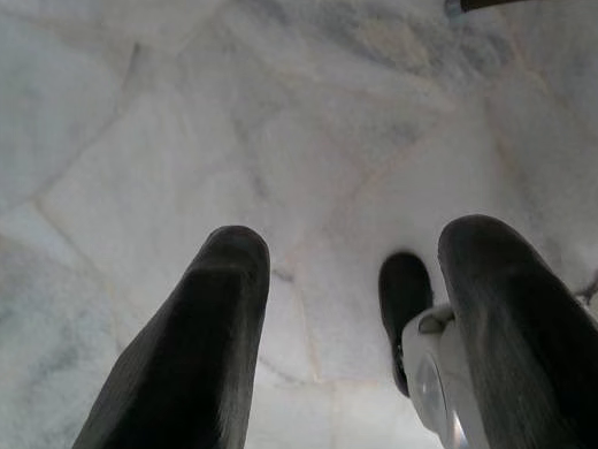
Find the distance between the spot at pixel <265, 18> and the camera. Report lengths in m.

0.663 m

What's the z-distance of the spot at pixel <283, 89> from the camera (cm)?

66.1 cm

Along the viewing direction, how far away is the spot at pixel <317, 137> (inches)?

25.8 in

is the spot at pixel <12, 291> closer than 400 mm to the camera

no

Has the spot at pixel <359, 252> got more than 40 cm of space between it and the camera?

yes

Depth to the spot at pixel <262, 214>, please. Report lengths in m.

0.666 m

